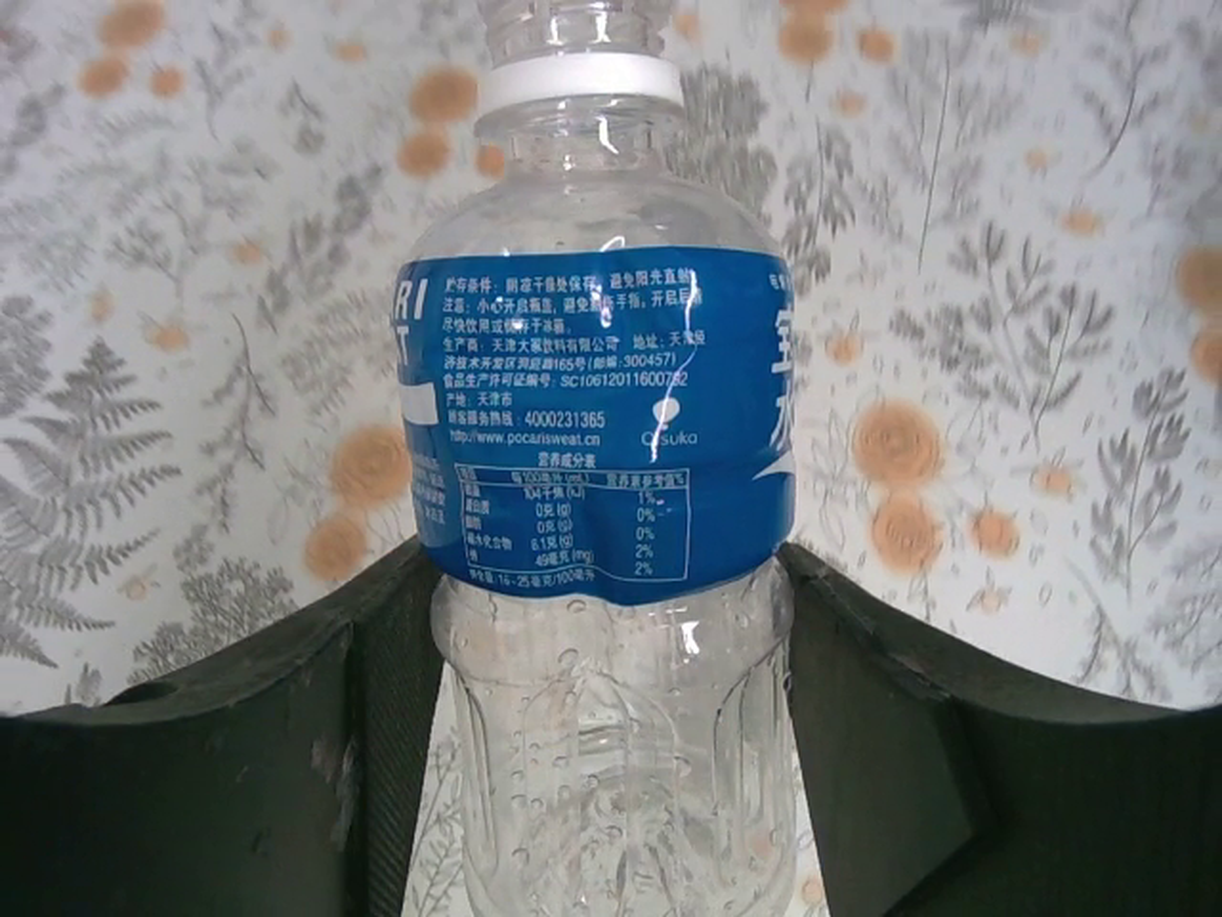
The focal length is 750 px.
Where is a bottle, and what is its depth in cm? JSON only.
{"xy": [592, 316], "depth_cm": 9.2}
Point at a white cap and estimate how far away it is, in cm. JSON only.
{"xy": [600, 71], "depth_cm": 10.0}
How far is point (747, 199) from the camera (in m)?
0.382
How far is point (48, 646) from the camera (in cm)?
32.4
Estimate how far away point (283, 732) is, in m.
0.076
